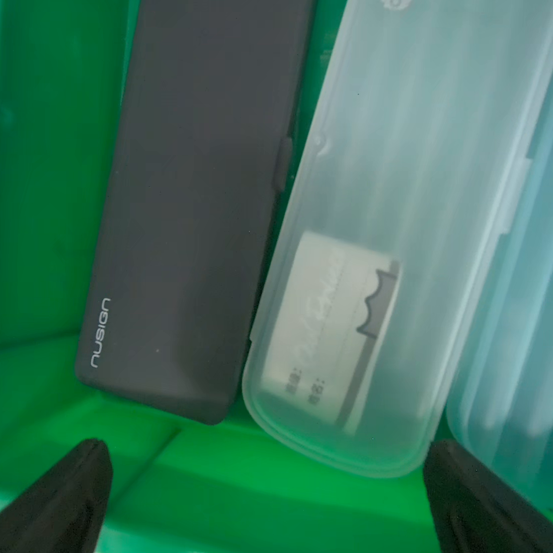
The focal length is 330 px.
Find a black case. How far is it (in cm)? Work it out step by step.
Location: (218, 54)
Edge pixels: (112, 166), (276, 196)
Apparent span = sqrt((276 - 112)^2 + (196 - 166)^2) = 167 px
True span: about 6.8 cm
Depth = focal length * true span / apparent span = 330 * 6.8 / 167 = 13.4 cm
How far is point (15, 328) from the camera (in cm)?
12.3
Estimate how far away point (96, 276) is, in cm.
13.6
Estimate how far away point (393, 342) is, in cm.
12.2
